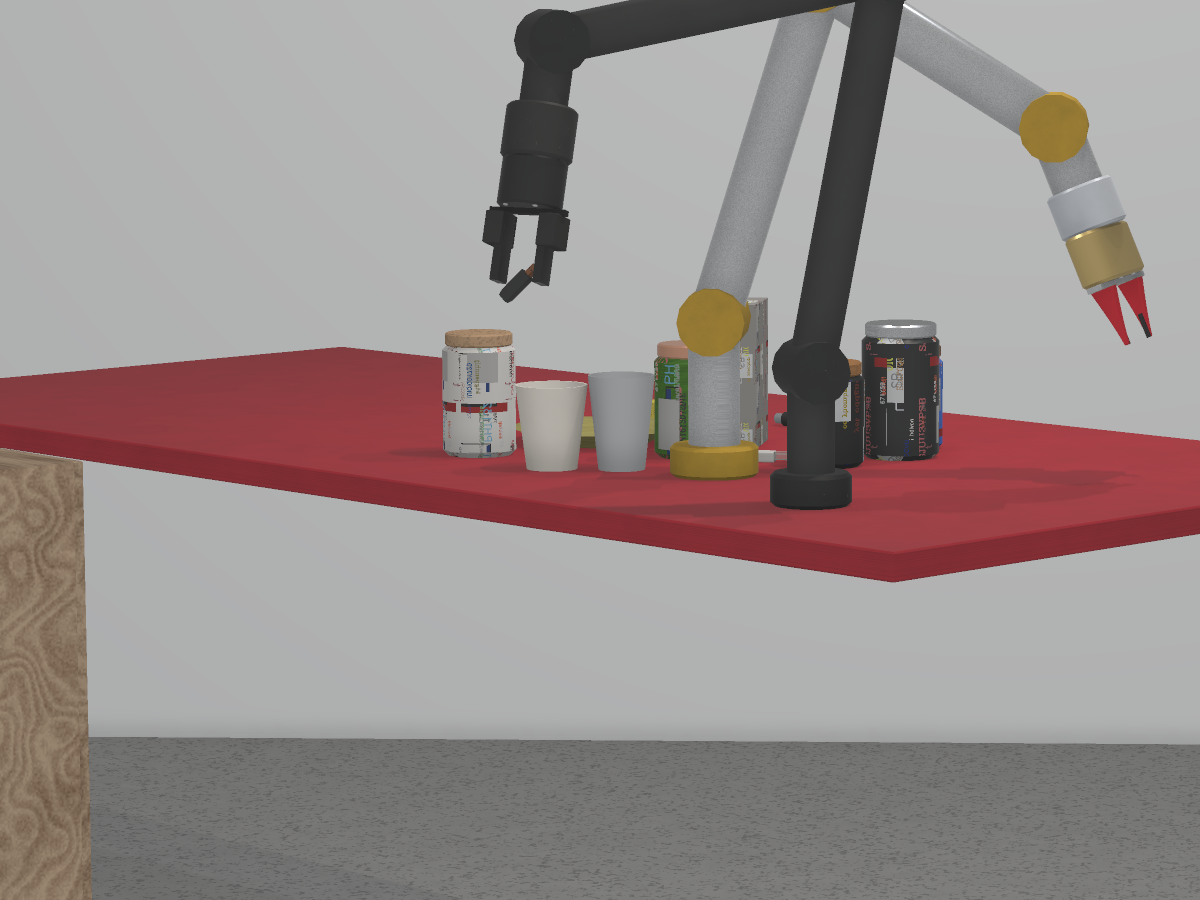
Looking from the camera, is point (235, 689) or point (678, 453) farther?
point (235, 689)

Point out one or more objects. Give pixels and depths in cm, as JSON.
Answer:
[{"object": "jar", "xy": [479, 393], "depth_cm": 476.0}, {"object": "cup", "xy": [621, 418], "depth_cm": 463.1}]

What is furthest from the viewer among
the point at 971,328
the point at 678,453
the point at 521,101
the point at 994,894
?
the point at 971,328

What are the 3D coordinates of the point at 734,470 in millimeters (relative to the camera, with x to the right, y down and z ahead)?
(146, 22, 4568)

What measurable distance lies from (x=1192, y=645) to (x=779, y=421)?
2.35 meters

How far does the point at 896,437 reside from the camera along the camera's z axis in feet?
15.48

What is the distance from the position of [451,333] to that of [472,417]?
0.327 feet

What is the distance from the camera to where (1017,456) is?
4.76 metres

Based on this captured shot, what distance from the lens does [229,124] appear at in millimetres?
7235

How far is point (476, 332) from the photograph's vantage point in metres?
4.79

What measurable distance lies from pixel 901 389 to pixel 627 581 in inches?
102.79

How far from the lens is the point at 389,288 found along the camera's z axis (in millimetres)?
7252

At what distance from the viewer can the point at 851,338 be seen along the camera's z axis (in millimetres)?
7211

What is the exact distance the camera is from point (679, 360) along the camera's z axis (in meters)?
4.73

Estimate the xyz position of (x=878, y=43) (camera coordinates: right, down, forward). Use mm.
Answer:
(285, -417, 4305)

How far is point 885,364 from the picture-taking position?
185.51 inches

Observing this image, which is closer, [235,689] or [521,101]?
[521,101]

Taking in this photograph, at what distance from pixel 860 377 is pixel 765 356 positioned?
250 mm
